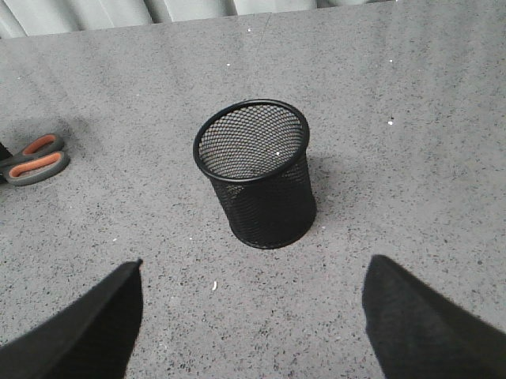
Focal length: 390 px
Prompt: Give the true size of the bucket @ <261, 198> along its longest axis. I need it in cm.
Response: 13 cm.

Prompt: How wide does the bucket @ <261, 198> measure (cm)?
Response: 8 cm.

